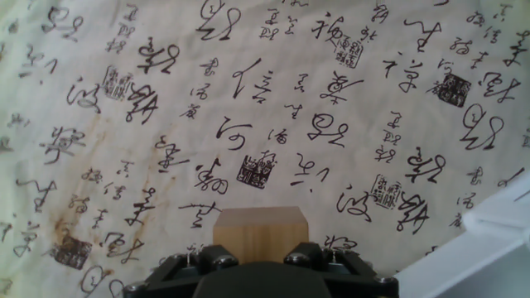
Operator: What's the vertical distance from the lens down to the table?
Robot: It's 0.392 metres up.
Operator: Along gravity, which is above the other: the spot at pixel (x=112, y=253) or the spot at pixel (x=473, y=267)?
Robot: The spot at pixel (x=473, y=267) is higher.
